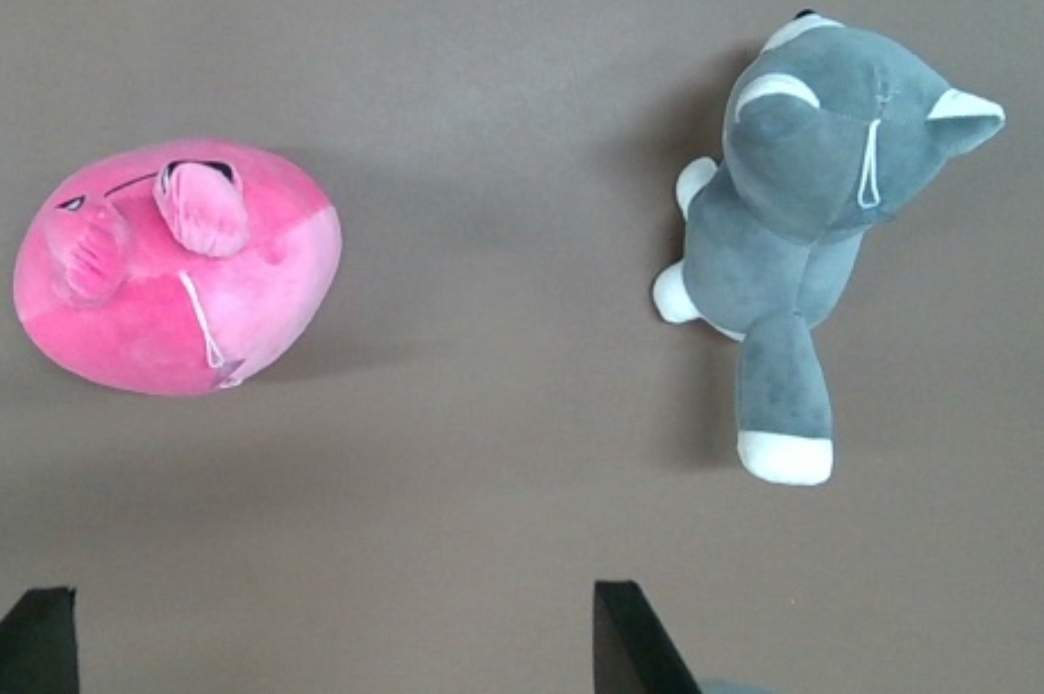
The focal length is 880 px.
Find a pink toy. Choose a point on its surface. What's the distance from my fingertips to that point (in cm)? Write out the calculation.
Where the fingertips would meet: pixel (335, 599), depth ≈ 16.4 cm
Pink toy: pixel (175, 268), depth ≈ 44.1 cm
Ahead = object depth − fingertip depth = 44.1 − 16.4 = 27.7 cm
Right of the fingertips ≈ -9.9 cm
Down from the fingertips ≈ -6.6 cm
Total distance = √(ahead² + right² + down²) = √(27.7² + (-9.9)² + (-6.6)²) = 30.1 cm
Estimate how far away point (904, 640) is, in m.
0.633
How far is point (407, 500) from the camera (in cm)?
61.3
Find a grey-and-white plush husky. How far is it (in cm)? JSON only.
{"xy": [815, 232], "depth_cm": 48.7}
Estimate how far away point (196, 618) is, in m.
0.616
